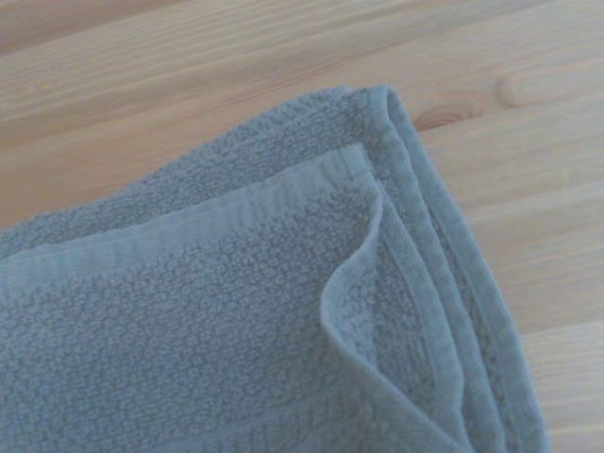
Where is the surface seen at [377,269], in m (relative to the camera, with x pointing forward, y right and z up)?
(0.222, 0.029, -0.015)

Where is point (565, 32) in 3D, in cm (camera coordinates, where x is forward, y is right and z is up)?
(25.3, 11.5, 8.5)

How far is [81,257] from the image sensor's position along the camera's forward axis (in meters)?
0.25

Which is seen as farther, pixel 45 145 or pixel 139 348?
pixel 45 145

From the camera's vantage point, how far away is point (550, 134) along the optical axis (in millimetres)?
241

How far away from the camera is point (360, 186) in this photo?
0.23 metres

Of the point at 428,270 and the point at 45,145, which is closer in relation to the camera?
the point at 428,270

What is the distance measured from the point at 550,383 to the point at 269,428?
0.10 meters

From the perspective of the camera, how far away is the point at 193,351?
0.21m

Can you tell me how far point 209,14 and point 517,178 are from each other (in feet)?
0.57

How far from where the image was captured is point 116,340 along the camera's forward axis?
0.710 feet

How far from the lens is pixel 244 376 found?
0.672ft

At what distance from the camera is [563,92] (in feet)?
0.81

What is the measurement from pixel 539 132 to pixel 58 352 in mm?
213

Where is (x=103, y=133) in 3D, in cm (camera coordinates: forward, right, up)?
(29.0, -9.8, 4.8)

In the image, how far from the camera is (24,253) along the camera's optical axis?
0.25m

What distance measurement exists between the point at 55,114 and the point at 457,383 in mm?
233

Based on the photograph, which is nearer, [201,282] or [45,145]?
[201,282]

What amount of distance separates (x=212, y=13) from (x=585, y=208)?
0.20 meters

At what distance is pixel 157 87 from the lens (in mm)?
292

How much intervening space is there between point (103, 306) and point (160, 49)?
14.4 centimetres
